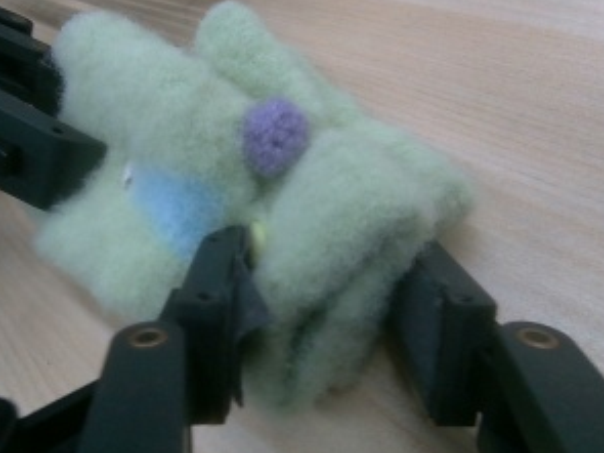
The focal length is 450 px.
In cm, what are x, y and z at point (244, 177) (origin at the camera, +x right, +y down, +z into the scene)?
(-1.4, -1.2, 10.9)

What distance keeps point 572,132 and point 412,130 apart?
1.59 inches

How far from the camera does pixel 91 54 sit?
0.13 metres

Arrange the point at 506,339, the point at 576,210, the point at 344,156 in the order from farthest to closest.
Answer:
the point at 576,210 → the point at 344,156 → the point at 506,339

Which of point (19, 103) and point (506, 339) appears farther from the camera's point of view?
point (19, 103)

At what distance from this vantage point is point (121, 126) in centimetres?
11.8

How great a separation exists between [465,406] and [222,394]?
1.57 inches

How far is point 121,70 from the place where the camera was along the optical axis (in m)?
0.12

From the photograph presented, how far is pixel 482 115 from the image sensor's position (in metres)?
0.13

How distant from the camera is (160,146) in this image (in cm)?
11.3

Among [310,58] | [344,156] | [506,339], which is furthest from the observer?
[310,58]

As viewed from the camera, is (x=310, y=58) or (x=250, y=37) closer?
(x=250, y=37)

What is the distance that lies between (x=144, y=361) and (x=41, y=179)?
0.06 meters

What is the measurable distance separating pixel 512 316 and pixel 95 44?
0.13 metres

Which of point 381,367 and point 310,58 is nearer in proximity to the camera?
point 381,367

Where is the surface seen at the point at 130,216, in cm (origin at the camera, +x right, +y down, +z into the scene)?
(-4.6, -0.3, 11.7)

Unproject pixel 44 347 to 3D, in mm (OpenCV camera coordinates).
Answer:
(-85, 40, 139)

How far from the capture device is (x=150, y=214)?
11.5 cm

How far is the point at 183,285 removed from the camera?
7.3 centimetres

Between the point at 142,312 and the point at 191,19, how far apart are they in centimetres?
15.1

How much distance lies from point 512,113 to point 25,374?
0.17 meters

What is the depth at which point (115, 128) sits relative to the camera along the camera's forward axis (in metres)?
0.12

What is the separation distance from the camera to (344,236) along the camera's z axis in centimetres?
8.0
